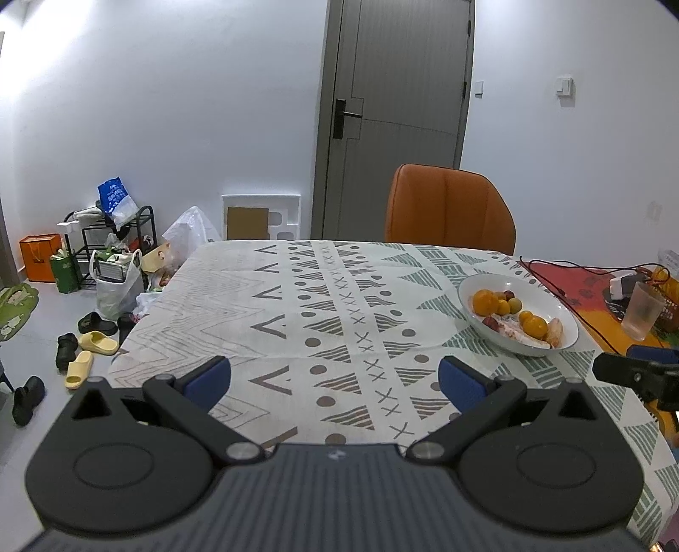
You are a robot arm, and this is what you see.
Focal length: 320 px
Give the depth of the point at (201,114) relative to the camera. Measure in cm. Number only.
149

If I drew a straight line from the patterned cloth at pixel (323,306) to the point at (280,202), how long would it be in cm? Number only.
147

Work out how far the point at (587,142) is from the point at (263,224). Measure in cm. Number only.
169

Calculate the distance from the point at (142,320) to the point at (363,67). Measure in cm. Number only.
174

